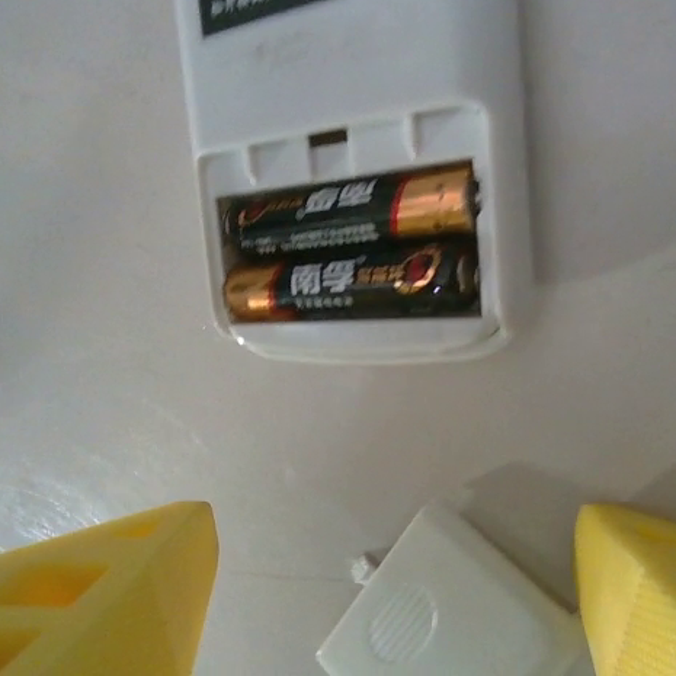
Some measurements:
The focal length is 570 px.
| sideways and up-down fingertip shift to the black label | Left 2.5 centimeters, up 7.7 centimeters |
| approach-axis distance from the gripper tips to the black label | 2.8 centimeters |
